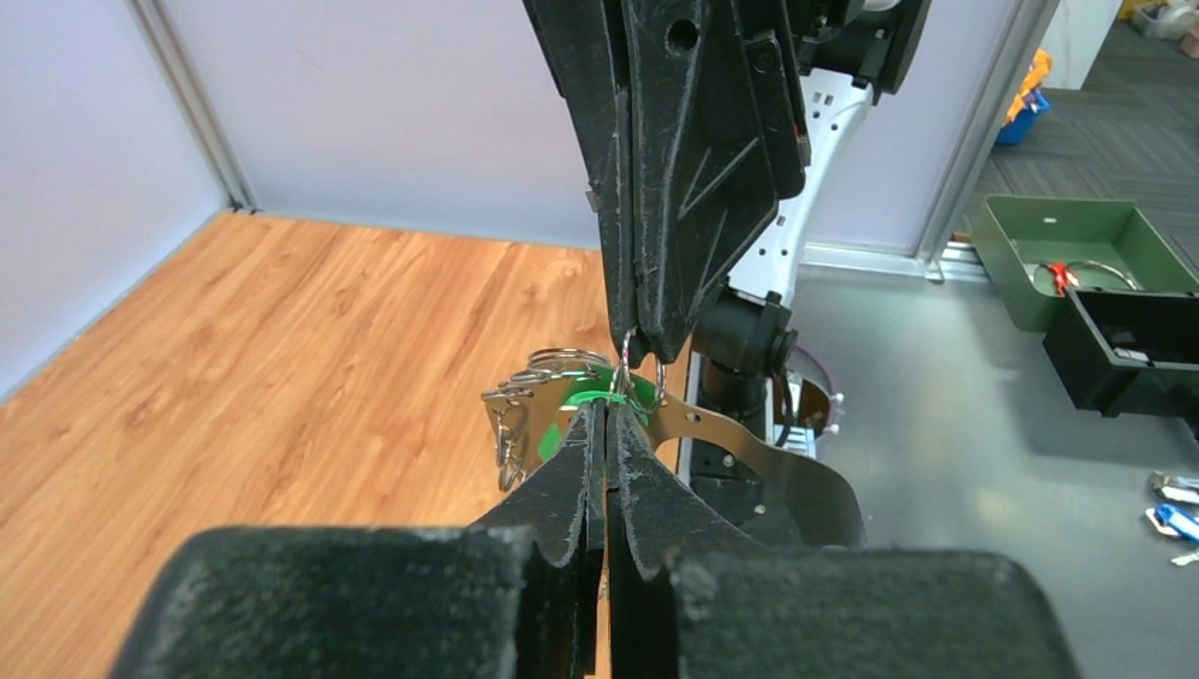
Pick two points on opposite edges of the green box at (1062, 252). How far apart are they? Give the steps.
Real size: about 21.6 cm
Endpoints: (987, 272), (1153, 228)
Size in the image = sqrt((1153 - 987)^2 + (272 - 228)^2) = 172 px
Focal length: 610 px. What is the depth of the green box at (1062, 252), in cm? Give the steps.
Depth = focal length * real size / size in the image = 610 * 21.6 / 172 = 76.6 cm
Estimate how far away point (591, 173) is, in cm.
16.2
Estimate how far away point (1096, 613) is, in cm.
48.3
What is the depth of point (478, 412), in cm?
62.8
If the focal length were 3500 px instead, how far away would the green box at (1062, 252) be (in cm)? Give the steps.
Depth = focal length * real size / size in the image = 3500 * 21.6 / 172 = 439.5 cm
